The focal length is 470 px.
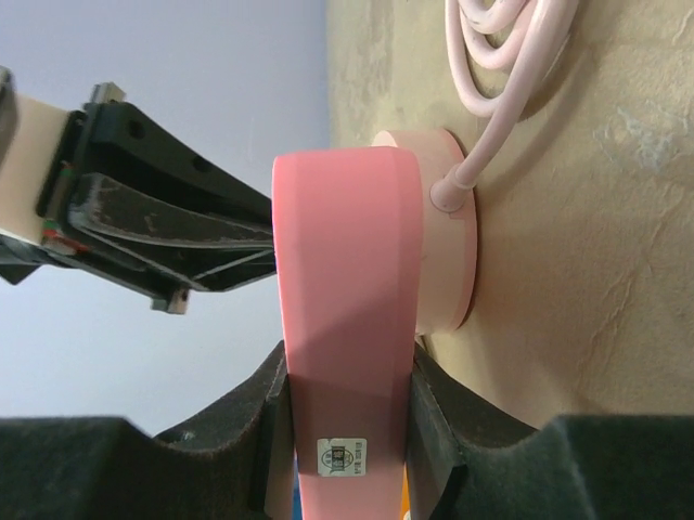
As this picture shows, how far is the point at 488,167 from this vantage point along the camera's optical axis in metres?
0.176

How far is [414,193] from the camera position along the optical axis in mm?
91

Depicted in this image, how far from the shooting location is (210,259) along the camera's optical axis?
9.46 inches

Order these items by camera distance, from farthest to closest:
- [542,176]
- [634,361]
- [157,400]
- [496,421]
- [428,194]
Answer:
[157,400], [428,194], [542,176], [634,361], [496,421]

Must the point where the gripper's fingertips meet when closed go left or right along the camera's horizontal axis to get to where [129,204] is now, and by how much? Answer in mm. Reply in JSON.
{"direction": "left", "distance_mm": 91}

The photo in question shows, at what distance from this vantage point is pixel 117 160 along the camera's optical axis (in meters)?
0.202

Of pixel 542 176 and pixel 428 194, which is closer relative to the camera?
pixel 542 176

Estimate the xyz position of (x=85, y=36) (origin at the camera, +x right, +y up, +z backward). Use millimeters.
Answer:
(-362, 309, -657)

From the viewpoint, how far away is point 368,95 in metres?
0.396

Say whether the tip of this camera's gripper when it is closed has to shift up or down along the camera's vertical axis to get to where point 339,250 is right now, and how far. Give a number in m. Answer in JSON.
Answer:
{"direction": "up", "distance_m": 0.030}

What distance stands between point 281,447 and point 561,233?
0.321 feet

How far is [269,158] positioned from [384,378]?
64.3cm

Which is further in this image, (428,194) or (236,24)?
(236,24)

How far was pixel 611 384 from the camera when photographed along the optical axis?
0.113 metres

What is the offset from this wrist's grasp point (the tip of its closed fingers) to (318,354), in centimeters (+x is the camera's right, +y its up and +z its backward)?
(-0.8, 0.8, 4.6)

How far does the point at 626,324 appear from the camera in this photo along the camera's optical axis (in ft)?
0.349

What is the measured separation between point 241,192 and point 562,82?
5.92 inches

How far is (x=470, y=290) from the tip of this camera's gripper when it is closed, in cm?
6.5

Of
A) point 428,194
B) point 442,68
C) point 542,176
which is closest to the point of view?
point 542,176

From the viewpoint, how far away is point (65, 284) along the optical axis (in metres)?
0.703

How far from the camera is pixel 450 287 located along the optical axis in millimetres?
186

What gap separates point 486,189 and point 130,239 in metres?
0.151

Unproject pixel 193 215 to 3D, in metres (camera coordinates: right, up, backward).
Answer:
(-0.069, 0.020, -0.213)

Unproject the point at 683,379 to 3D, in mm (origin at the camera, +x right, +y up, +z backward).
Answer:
(67, -24, -91)

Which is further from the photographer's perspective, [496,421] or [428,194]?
[428,194]

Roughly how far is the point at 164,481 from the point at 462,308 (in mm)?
165

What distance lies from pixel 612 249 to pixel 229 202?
16.7cm
